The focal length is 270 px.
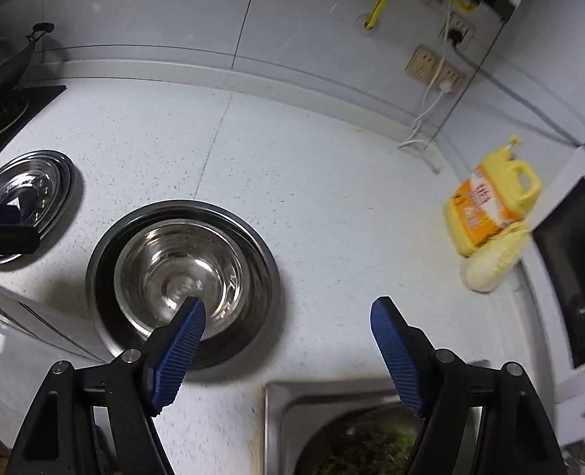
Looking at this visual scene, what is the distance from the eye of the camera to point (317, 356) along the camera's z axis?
266mm

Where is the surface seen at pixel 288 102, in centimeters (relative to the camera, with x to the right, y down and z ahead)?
(-0.8, -31.7, 58.2)

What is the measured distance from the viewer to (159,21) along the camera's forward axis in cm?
39.4

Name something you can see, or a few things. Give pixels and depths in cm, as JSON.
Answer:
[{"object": "bowl", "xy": [178, 269], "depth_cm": 26.2}, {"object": "yellow detergent bottle", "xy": [489, 203], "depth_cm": 39.0}, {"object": "pale vegetable", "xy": [489, 264], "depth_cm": 36.5}]

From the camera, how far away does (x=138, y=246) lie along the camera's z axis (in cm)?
23.1

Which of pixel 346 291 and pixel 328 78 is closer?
pixel 346 291

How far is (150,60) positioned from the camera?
466 mm

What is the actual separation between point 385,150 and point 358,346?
48.2cm

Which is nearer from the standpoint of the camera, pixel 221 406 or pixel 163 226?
pixel 221 406

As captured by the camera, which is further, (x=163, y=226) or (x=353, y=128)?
(x=353, y=128)

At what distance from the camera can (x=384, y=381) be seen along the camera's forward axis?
266mm

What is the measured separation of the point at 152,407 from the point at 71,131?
50.3cm

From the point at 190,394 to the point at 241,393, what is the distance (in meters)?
0.048

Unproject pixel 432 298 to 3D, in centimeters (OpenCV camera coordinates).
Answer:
(21.5, 9.5, 37.0)

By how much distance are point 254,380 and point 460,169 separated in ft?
2.110

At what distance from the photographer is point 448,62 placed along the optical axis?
0.478 metres

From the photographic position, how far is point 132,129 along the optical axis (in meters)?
0.378

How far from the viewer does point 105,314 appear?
7.04 inches
